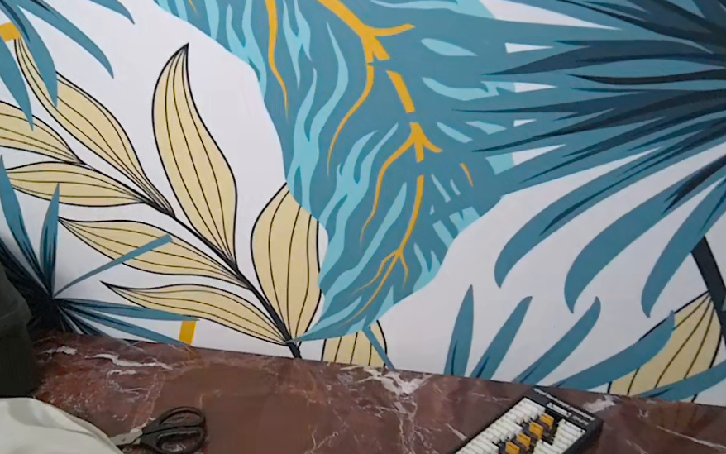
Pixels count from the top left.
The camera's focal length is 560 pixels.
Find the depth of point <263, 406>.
Somewhere near 60.0 centimeters.
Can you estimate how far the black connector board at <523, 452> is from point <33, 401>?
Around 45.9 centimeters, point to point.
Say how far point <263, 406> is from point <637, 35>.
The distance is about 45.6 centimeters.
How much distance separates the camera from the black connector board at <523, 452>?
It's about 52.7 centimeters away.
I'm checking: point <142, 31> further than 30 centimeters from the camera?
Yes.
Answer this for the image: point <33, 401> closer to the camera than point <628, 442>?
Yes.
